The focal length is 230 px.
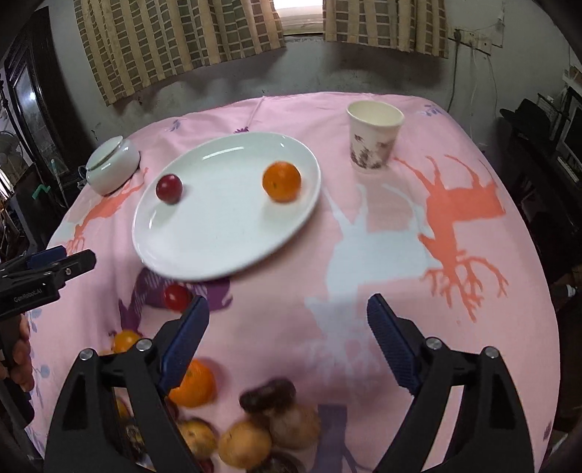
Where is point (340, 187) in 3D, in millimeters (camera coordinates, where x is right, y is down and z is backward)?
(62, -61, -277)

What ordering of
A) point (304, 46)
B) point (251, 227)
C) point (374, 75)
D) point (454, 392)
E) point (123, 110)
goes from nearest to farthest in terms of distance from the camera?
point (454, 392) < point (251, 227) < point (304, 46) < point (374, 75) < point (123, 110)

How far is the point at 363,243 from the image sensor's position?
226 millimetres

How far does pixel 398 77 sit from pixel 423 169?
2.522 ft

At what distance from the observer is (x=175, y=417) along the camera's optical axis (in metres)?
0.144

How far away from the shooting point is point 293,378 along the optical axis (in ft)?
0.539

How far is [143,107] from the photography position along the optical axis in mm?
848

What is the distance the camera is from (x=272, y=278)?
0.221 meters

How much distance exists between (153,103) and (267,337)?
1.200 meters

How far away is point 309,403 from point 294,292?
104 millimetres

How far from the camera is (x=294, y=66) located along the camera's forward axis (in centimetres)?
73.7

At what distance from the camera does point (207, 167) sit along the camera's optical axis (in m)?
0.333

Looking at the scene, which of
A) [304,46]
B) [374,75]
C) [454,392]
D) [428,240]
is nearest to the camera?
[454,392]

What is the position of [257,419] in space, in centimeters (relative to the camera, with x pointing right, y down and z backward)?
(-2.5, 13.5, -12.7)

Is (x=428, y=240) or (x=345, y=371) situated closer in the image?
(x=345, y=371)

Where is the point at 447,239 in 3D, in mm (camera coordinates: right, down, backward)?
(168, 3, -203)

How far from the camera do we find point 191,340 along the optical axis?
0.086 metres

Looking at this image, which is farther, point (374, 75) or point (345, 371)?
point (374, 75)

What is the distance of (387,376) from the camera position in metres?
0.149

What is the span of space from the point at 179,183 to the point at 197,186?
1.22 inches

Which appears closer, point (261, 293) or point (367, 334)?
point (367, 334)

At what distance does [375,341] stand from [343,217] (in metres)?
0.137

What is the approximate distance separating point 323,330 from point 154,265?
0.182 metres
